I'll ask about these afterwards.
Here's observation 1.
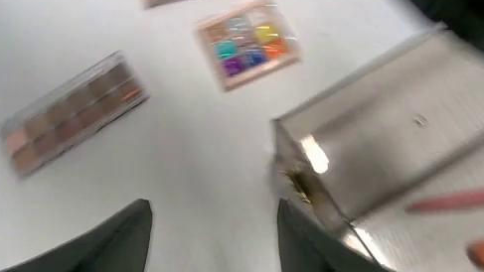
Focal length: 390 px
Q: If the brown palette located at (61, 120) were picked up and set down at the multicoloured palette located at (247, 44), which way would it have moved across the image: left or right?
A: Right
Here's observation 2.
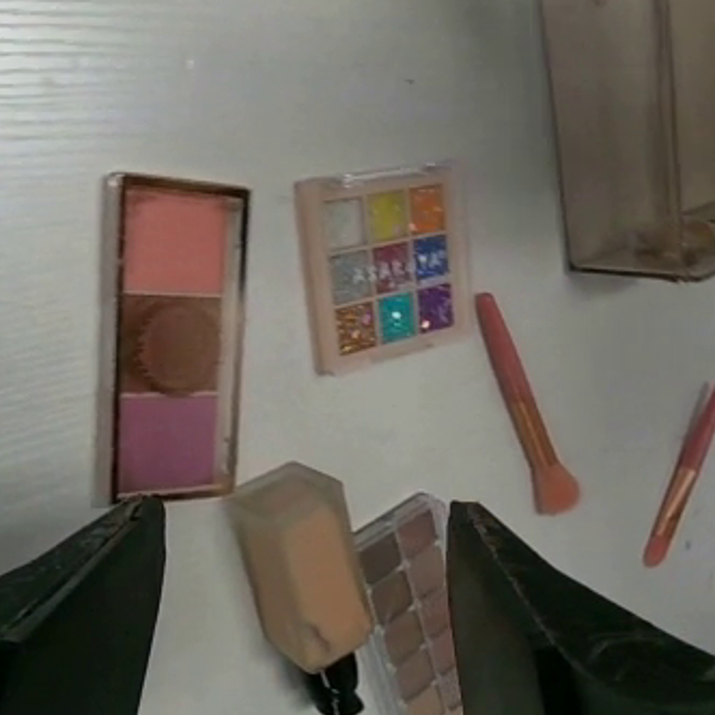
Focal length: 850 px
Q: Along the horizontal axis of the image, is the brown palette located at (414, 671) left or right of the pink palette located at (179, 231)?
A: Right
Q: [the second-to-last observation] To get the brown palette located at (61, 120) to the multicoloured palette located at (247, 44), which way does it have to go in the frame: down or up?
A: Up
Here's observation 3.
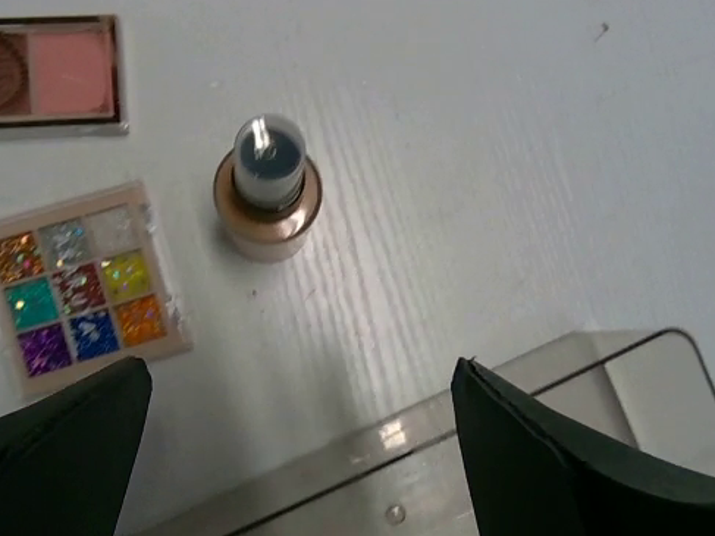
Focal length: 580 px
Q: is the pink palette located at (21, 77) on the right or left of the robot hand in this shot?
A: Left
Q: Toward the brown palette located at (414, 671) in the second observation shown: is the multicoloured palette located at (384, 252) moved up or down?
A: Down
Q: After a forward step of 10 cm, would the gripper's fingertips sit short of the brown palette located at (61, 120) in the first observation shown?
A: Yes
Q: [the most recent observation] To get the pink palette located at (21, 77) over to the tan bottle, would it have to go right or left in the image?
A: Right
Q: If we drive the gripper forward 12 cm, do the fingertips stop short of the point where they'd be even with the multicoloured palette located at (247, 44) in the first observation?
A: Yes
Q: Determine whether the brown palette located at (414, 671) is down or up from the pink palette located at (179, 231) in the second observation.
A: Down
